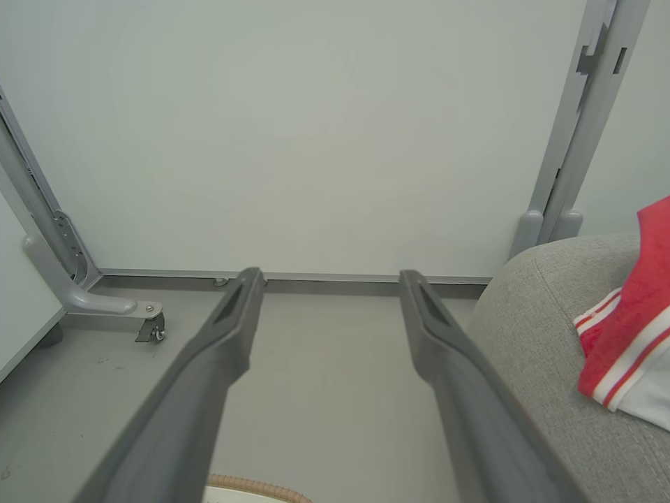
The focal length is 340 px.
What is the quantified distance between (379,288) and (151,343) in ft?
1.737

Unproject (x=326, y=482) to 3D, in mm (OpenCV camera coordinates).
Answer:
(-12, 340, 500)

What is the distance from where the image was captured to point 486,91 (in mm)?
537

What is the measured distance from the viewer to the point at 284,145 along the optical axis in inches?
23.83

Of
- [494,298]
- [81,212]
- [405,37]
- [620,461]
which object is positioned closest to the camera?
[620,461]

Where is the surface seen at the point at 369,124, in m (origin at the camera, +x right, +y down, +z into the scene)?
(0.058, -0.211, 0.576)

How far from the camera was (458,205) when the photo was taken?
0.651 meters

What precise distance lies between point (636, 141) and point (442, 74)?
0.341 metres

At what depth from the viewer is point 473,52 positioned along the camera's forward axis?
1.665 ft

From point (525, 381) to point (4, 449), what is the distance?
80.1cm

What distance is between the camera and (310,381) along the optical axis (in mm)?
637

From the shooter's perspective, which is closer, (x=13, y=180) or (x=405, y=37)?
(x=405, y=37)

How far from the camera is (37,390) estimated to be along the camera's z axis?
624mm

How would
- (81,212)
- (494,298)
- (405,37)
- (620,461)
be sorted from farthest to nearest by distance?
1. (81,212)
2. (405,37)
3. (494,298)
4. (620,461)

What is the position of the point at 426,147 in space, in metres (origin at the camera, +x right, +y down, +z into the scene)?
(0.156, -0.178, 0.592)

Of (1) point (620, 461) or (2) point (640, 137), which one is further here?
(2) point (640, 137)

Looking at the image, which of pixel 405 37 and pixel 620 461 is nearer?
pixel 620 461

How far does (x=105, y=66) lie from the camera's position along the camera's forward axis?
0.540 m

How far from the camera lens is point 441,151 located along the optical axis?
0.594m

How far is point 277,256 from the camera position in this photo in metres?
0.753

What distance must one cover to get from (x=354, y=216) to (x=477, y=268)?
0.284m

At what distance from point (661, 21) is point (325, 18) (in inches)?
18.59

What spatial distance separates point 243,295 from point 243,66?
1.791 feet
